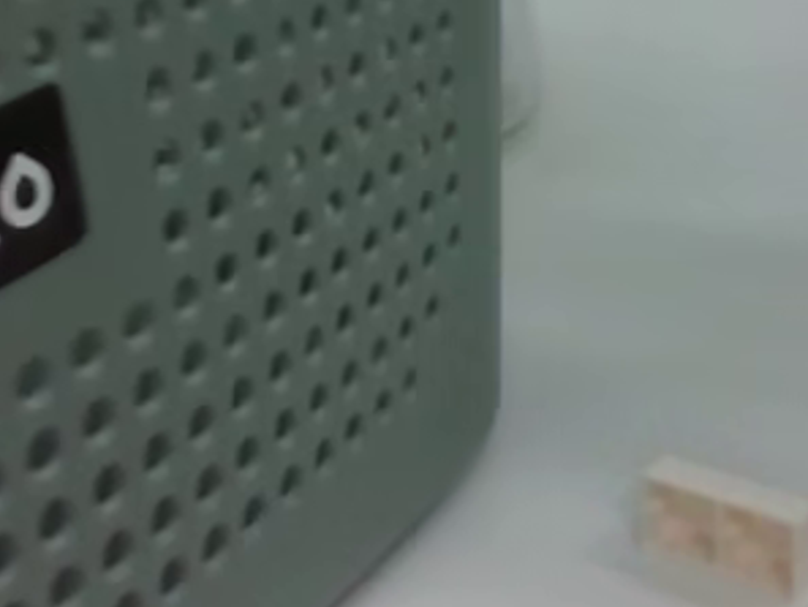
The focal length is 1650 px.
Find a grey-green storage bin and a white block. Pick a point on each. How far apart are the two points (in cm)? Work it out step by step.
Grey-green storage bin: at (17, 93), depth ≈ 20.1 cm
White block: at (738, 529), depth ≈ 30.0 cm
Difference across the image ≈ 13.0 cm
Depth difference = 30.0 - 20.1 = 9.9 cm
Straight-line distance = √(difference across the image² + depth difference²) = √(13.0² + 9.9²) = 16.3 cm
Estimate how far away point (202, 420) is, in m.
0.240
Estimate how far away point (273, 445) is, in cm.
25.7
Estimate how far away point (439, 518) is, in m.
0.328
